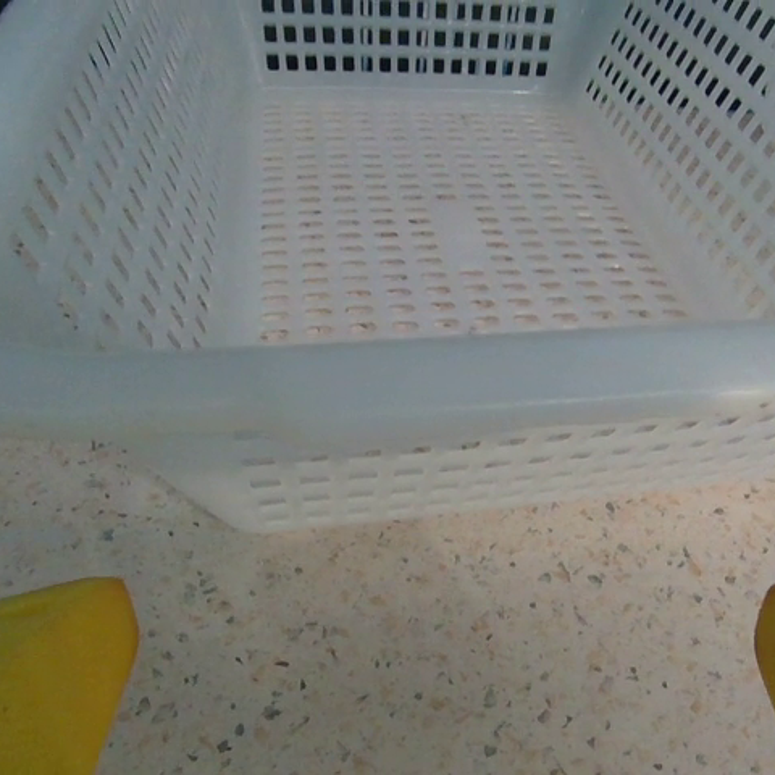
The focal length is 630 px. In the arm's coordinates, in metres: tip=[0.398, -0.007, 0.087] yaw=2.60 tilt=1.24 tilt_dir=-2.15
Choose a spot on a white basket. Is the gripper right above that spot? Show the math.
White basket: at (360, 259)
Spot straight below the gripper: (407, 752)
Gap right in the picture ≈ -0.029 m
Gap up in the picture ≈ 0.178 m
Picture right, in the arm's axes = (cos(yaw), sin(yaw)) = (cos(2.60), sin(2.60)) = (-0.857, 0.516)
Picture up, in the arm's axes = (-sin(yaw), cos(yaw)) = (-0.516, -0.857)
Move = gap right · picture right + gap up · picture up = -0.029 · (-0.857, 0.516) + 0.178 · (-0.516, -0.857) = (-0.067, -0.168) m
Goal = tip + move = (0.398, -0.007) + (-0.067, -0.168) = (0.331, -0.175) m
Distance to move = √((-0.067)² + (-0.168)²) = 0.181 m
Lined up (within 0.02 m)? 0.181 ≥ 0.02, so no
